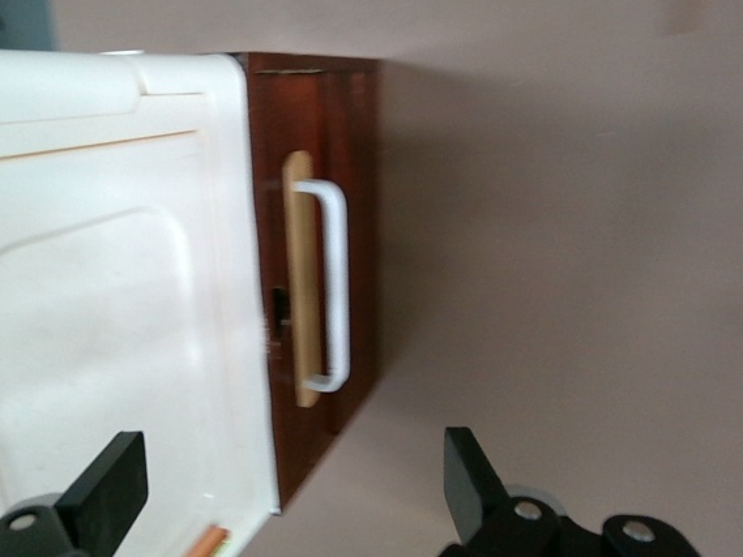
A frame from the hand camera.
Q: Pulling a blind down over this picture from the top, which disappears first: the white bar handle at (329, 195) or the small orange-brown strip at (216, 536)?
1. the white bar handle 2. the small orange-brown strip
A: 1.
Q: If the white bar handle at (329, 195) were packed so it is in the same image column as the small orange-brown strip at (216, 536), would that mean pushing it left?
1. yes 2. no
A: 1.
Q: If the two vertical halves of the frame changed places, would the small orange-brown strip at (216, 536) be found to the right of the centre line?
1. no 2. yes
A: 2.
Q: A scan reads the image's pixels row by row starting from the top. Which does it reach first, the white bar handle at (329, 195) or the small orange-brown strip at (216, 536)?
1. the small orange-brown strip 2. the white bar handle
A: 2.
